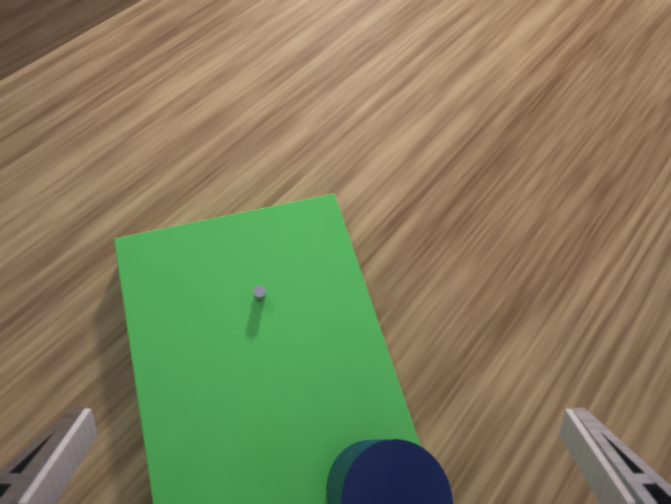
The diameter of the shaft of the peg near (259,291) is 0.005 meters.
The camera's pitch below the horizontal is 66 deg.
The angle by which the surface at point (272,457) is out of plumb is 90 deg.
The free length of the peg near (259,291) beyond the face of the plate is 0.008 meters.
